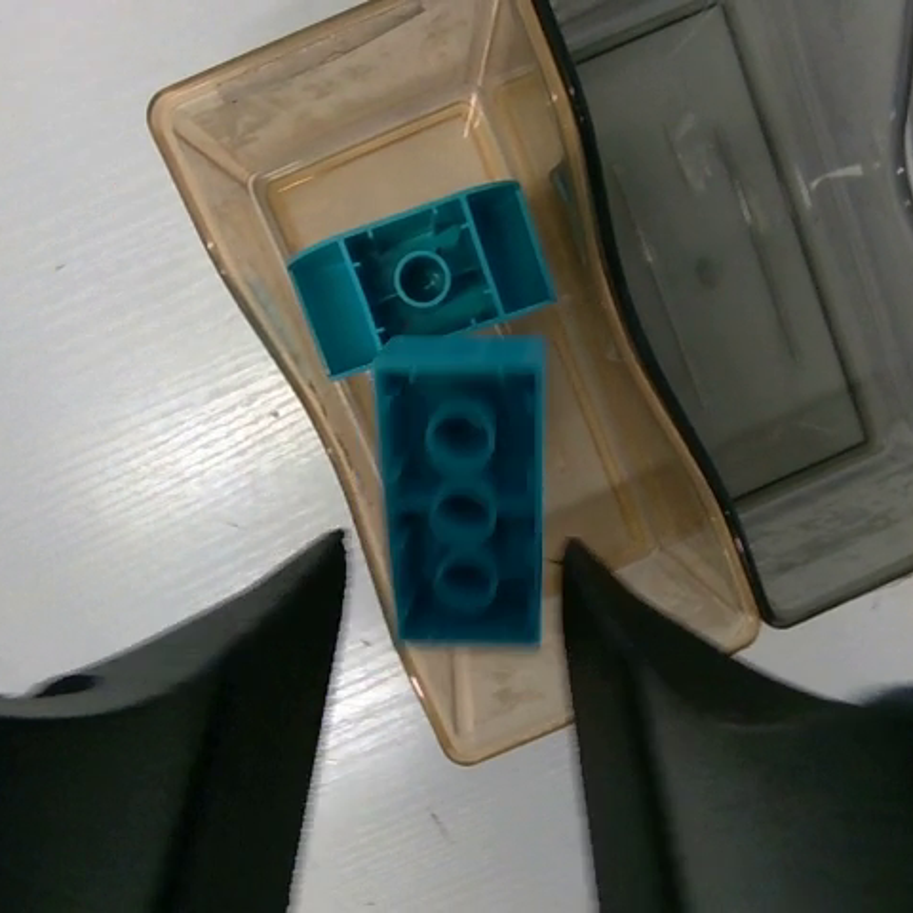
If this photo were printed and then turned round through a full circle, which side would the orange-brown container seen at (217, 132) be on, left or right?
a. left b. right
a. left
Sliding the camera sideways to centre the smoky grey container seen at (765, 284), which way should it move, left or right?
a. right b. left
a. right
